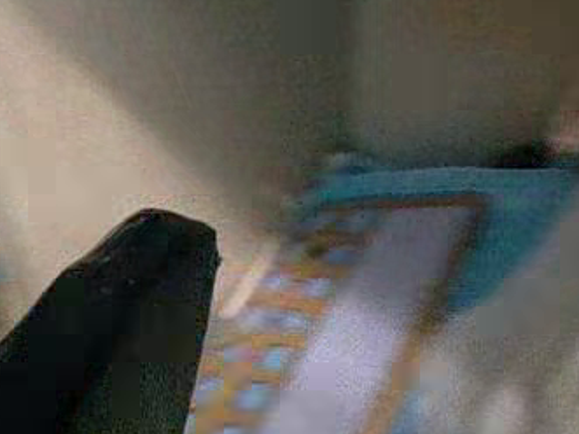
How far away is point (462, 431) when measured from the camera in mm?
410

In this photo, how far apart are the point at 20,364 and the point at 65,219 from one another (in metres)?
0.44

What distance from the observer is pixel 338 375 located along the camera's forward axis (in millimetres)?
519

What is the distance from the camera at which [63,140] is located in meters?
0.46

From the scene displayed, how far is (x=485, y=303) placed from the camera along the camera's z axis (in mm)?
471

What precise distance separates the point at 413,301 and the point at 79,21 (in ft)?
0.97

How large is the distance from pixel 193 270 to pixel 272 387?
467mm

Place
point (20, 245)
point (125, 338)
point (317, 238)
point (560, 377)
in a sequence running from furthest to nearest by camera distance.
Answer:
1. point (317, 238)
2. point (20, 245)
3. point (560, 377)
4. point (125, 338)

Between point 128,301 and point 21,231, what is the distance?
42.4 centimetres

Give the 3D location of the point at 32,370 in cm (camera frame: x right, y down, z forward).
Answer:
(-2.2, 1.3, 6.7)

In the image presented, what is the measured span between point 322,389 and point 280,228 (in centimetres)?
20.1

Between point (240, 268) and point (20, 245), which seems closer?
point (20, 245)

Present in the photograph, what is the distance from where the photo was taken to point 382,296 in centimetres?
55.3

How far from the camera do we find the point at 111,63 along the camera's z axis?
0.46 metres

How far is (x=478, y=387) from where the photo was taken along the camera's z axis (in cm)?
42.0

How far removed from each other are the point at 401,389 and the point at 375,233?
16.6 centimetres

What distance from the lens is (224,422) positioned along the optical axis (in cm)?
54.5

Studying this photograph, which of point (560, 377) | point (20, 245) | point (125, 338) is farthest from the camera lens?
point (20, 245)

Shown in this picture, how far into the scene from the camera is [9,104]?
42.7cm

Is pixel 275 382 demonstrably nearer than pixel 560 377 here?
No

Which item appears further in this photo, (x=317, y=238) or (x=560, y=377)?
(x=317, y=238)

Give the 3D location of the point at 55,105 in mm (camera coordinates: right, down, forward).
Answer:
(-139, -67, 448)

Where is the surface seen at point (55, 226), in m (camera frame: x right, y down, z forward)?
(-0.150, 0.006, 0.486)
